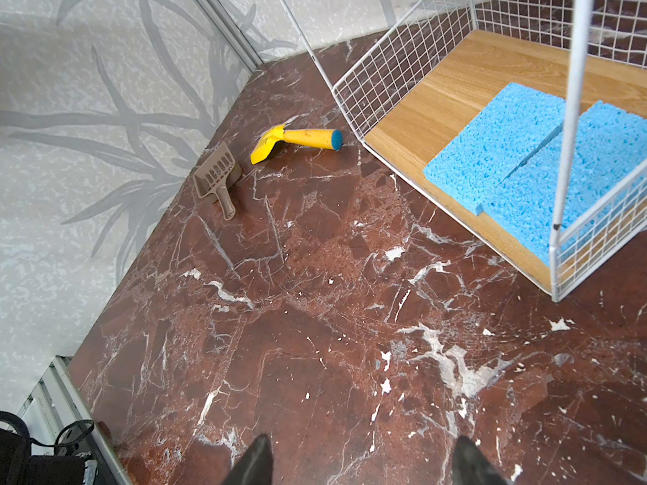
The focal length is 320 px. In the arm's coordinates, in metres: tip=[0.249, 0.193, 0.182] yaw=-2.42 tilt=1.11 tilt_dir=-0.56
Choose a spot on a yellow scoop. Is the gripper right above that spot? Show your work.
Yellow scoop: at (313, 138)
Going straight down, the gripper lands at: (476, 467)
Gap right in the picture ≈ -0.144 m
Gap up in the picture ≈ 0.383 m
Picture right, in the arm's axes = (cos(yaw), sin(yaw)) = (cos(-2.42), sin(-2.42)) = (-0.751, -0.661)
Picture up, in the arm's axes = (-sin(yaw), cos(yaw)) = (0.661, -0.751)
Move = gap right * picture right + gap up * picture up = -0.144 * (-0.751, -0.661) + 0.383 * (0.661, -0.751) = (0.361, -0.192) m
New position = tip + move = (0.249, 0.193) + (0.361, -0.192) = (0.610, 0.001) m
Length of the move = sqrt(0.361^2 + (-0.192)^2) = 0.409 m
Lined up (within 0.02 m)? 0.409 >= 0.02, so no
